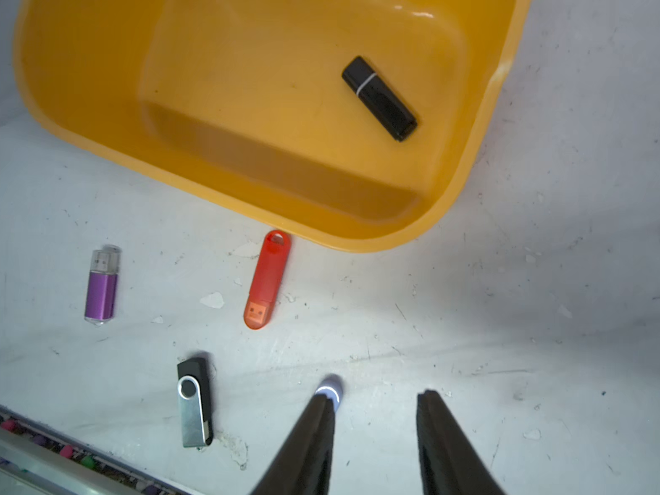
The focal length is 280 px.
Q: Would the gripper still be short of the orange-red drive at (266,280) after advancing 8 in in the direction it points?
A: No.
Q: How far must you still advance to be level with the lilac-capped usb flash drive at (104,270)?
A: 115 mm.
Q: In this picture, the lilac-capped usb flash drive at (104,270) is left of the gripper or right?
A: Left.
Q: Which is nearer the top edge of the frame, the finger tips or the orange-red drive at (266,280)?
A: The orange-red drive at (266,280).
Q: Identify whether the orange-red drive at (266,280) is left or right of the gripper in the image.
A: Left.
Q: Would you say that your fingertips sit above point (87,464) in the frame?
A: Yes.
